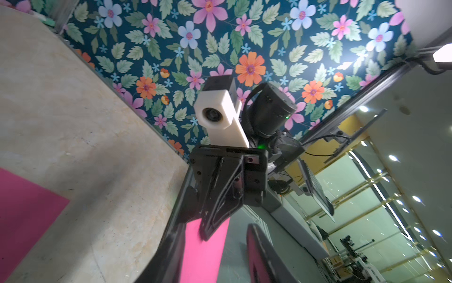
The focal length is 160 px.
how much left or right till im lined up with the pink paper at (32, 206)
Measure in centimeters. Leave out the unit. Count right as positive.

-29.0

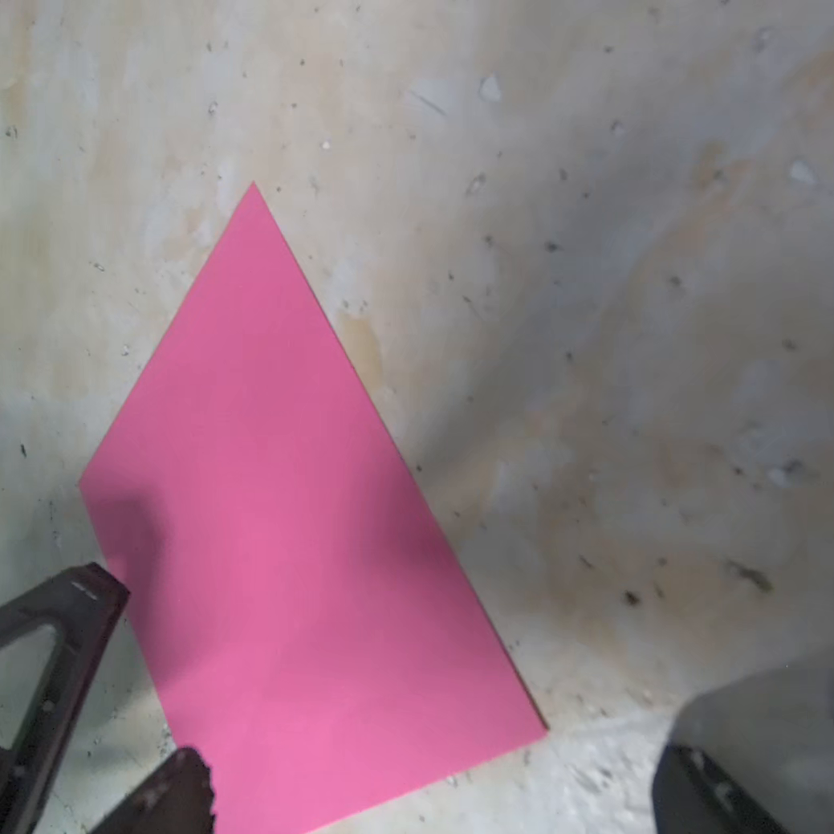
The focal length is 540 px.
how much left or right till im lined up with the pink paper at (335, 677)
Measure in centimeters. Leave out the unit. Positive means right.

-2.4

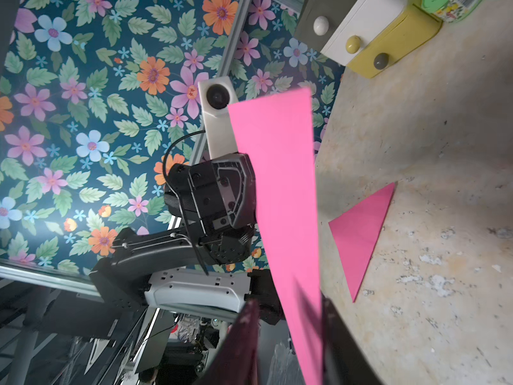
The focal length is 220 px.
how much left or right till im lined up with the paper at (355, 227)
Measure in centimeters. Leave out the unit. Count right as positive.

14.3

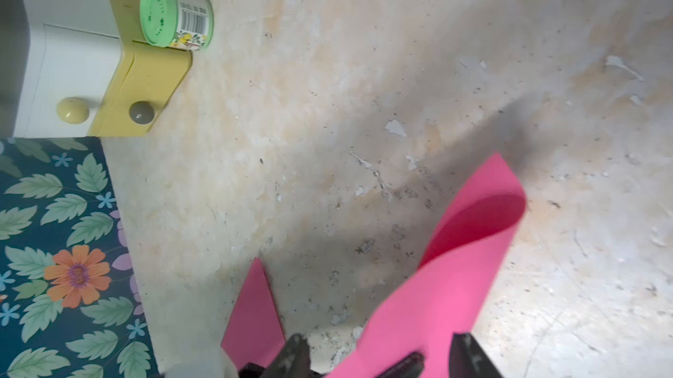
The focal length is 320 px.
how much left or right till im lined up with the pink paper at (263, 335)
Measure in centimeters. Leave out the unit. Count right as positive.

-12.7

